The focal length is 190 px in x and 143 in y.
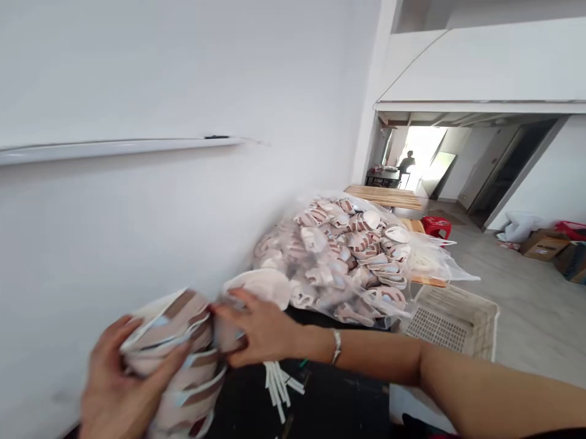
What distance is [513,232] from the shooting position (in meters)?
2.293

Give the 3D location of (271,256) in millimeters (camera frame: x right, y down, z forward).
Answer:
(-70, 174, 711)

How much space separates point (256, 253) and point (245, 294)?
485 millimetres

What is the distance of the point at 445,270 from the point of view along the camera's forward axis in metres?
0.727

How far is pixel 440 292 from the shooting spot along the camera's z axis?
1313 mm

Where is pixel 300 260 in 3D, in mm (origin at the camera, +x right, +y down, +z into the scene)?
(30, 192, 684)

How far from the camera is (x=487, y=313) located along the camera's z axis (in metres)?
1.121

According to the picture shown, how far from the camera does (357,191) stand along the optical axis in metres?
2.111

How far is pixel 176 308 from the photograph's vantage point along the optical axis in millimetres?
291

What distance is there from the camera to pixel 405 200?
1.769m

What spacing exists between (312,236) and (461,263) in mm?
2790

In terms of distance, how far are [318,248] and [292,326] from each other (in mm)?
371

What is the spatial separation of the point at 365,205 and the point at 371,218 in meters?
0.092

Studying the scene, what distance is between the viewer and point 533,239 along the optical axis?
2051 mm

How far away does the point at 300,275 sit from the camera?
68.3cm

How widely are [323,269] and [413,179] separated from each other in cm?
810.3

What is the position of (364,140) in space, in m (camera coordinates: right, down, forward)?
(0.833, -1.220, 2.116)
